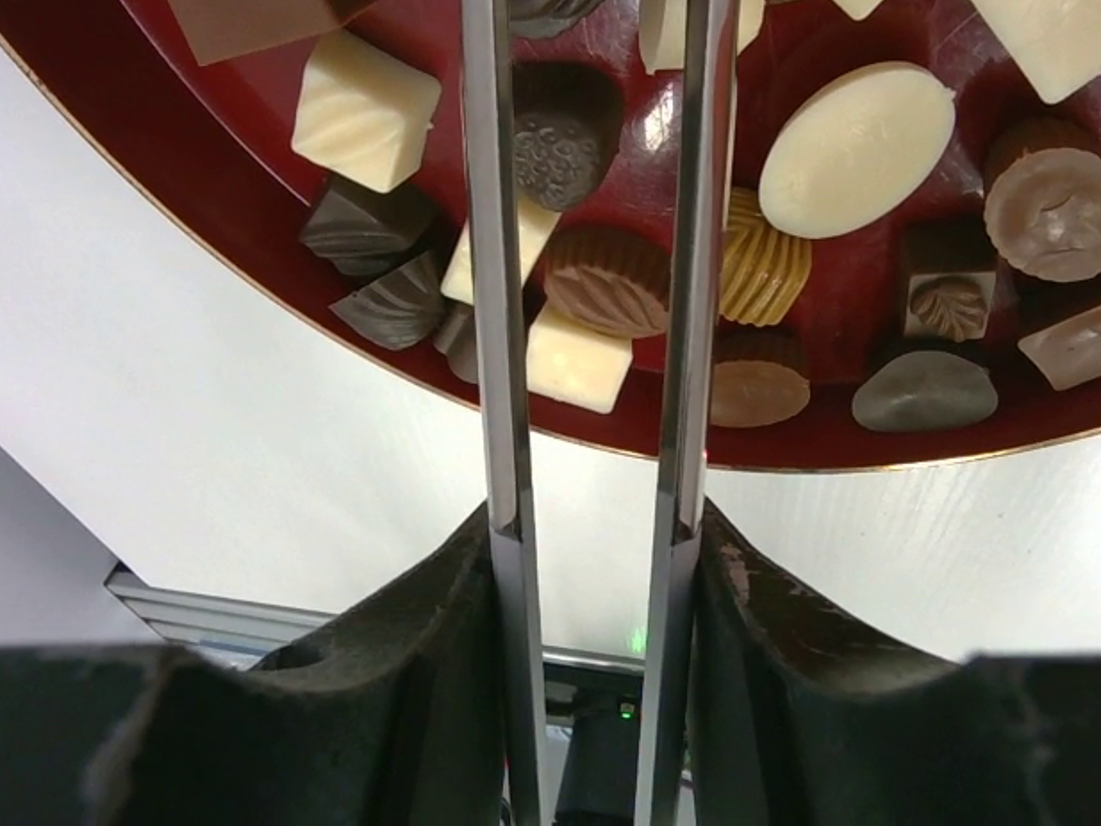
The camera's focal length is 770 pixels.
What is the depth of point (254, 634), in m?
0.463
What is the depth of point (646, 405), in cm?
22.1
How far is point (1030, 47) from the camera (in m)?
0.127
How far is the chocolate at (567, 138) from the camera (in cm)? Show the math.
Actual span ≈ 2.9 cm
Edge pixels: (567, 63), (567, 209)
Span in the image = 209 - 63 = 146 px
Depth = focal length · actual span / span in the image = 770 · 2.9 / 146 = 15.3 cm
